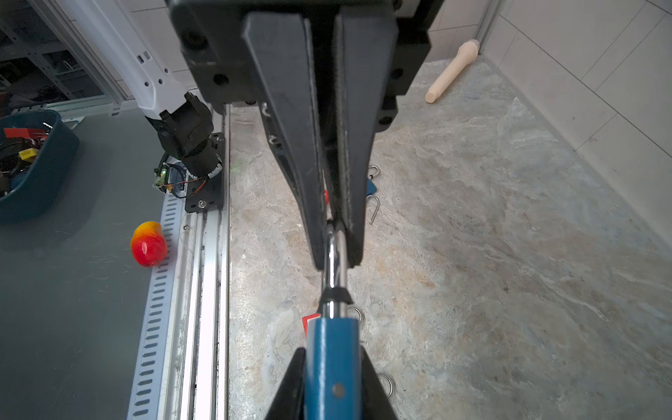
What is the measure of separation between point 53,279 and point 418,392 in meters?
0.614

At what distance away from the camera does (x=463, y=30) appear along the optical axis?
2.220 ft

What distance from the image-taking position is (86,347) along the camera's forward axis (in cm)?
35.4

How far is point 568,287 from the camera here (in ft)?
1.200

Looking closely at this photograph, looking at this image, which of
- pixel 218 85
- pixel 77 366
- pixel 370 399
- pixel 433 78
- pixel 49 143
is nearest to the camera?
pixel 370 399

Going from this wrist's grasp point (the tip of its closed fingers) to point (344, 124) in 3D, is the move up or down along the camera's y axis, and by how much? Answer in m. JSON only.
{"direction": "up", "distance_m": 0.082}

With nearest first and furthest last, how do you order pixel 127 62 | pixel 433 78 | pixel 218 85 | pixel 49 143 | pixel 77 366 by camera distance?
pixel 218 85, pixel 127 62, pixel 77 366, pixel 49 143, pixel 433 78

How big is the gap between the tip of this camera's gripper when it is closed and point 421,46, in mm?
133

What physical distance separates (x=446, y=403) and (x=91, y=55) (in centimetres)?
94.7

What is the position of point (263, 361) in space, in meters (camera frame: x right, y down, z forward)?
(-0.086, 0.180, 0.338)

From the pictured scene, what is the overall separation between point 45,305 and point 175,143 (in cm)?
32.7

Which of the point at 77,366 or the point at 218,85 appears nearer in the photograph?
the point at 218,85

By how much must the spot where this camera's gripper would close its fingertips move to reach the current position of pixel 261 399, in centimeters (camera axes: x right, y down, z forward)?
(-8.2, 16.6, 22.3)

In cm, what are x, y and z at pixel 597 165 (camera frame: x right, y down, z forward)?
(55.5, -11.7, 47.9)

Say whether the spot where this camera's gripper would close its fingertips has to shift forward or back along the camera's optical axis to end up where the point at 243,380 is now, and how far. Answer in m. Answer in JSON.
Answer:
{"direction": "forward", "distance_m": 0.235}

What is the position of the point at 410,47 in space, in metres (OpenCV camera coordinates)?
(0.038, -0.074, 0.104)

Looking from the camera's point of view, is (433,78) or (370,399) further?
(433,78)

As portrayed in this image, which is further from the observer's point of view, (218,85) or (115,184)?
(115,184)

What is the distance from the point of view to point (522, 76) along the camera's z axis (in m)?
0.599

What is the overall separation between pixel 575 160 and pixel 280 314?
25.17 inches

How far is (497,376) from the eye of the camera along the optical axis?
316 millimetres

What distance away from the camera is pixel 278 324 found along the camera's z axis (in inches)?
14.19

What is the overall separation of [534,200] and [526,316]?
0.704 feet

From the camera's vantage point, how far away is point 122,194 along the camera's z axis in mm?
488

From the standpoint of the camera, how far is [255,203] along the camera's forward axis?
1.528 feet

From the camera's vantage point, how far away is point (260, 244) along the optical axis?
0.424 m

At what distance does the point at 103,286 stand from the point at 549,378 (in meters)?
0.684
